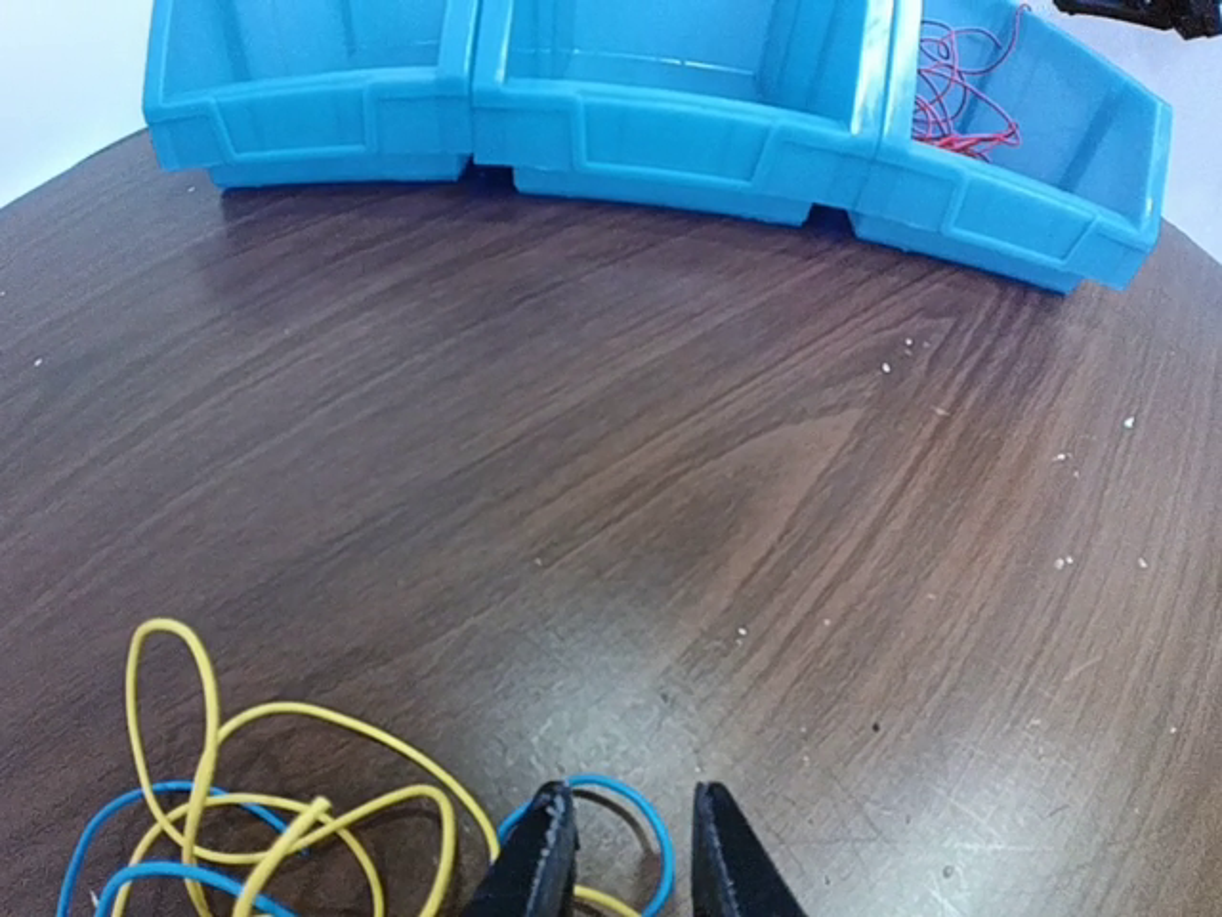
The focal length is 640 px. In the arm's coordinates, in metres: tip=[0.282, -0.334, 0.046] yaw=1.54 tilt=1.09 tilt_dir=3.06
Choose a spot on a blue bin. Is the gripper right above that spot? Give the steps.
Blue bin: at (264, 90)
Spot straight below the gripper: (616, 832)
Error right in the image ~ -0.150 m
Error up in the image ~ 0.225 m
Image right, in the arm's axes = (cos(yaw), sin(yaw)) = (cos(1.54), sin(1.54)) = (0.031, 1.000)
Image up, in the arm's axes = (-sin(yaw), cos(yaw)) = (-1.000, 0.031)
Move = error right * image right + error up * image up = -0.150 * (0.031, 1.000) + 0.225 * (-1.000, 0.031) = (-0.230, -0.143) m
New position = tip + move = (0.282, -0.334) + (-0.230, -0.143) = (0.052, -0.477) m
Length of the move = sqrt((-0.230)**2 + (-0.143)**2) = 0.271 m
Lined up (within 0.02 m)? 0.271 >= 0.02, so no
